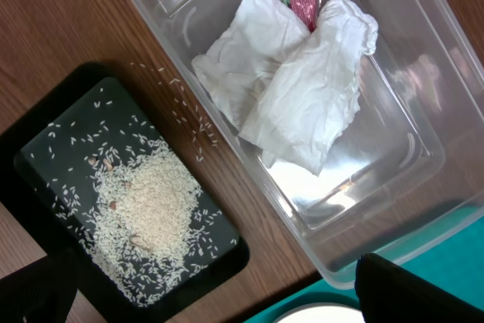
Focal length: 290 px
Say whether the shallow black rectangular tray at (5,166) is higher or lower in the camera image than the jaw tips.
higher
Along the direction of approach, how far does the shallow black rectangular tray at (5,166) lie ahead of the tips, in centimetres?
22.7
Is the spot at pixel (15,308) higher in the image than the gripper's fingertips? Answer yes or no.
no
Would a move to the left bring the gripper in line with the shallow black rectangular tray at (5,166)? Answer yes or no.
yes
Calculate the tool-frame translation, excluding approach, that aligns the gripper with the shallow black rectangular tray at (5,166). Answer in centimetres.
24.7 to the left / 8.0 down
